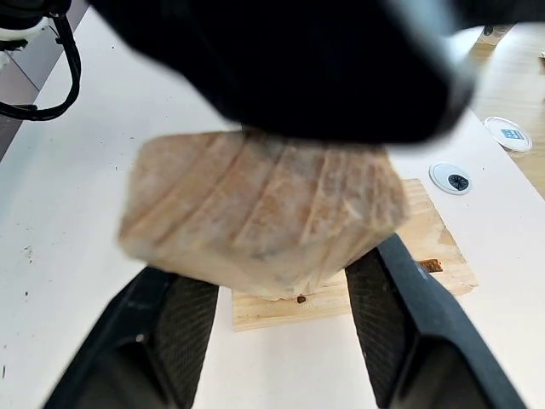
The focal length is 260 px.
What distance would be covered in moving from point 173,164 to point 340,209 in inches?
1.56

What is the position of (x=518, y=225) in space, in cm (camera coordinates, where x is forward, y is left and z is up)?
(29.5, -27.6, -1.3)

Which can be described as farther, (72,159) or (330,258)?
(72,159)

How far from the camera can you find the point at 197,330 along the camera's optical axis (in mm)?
74

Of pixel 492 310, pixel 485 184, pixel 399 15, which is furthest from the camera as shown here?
pixel 485 184

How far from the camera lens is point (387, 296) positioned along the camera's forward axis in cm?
6.2

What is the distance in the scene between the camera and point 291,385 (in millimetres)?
202

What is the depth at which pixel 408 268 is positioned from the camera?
0.064 m

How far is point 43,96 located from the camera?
1.204ft

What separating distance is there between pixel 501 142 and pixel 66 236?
0.559 metres

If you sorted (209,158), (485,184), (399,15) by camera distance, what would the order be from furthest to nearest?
(485,184), (209,158), (399,15)

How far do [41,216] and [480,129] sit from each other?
1.876ft

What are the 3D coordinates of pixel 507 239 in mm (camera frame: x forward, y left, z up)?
(285, -253, -28)

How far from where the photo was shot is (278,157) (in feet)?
0.199

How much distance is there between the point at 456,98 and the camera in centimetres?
4.7

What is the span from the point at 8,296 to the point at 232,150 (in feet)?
0.964

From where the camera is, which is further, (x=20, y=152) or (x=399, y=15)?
(x=20, y=152)

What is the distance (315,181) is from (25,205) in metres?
0.352

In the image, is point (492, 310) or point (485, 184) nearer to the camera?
point (492, 310)

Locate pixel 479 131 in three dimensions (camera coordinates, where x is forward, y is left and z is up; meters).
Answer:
(0.378, -0.296, 0.120)

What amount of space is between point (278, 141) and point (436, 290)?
0.166ft

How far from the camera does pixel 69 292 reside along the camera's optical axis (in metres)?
0.230

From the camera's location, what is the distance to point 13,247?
0.248m
